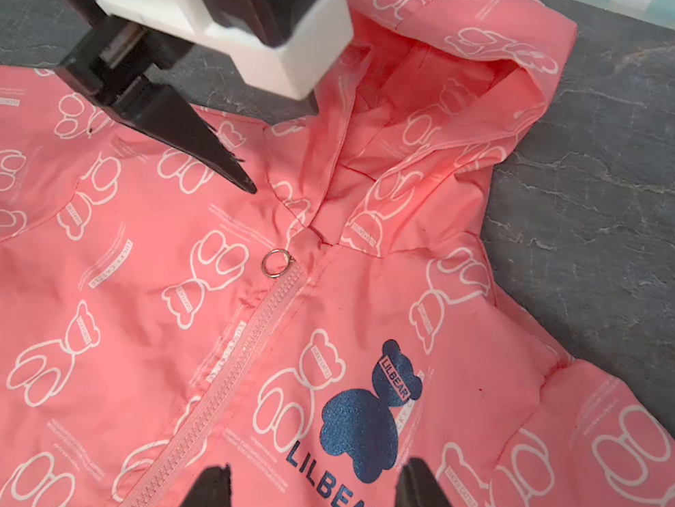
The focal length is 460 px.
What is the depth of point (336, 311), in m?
0.294
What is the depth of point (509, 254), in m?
0.314
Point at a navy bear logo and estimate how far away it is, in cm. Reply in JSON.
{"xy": [371, 411], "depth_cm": 26.3}
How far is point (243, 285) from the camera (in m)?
0.305
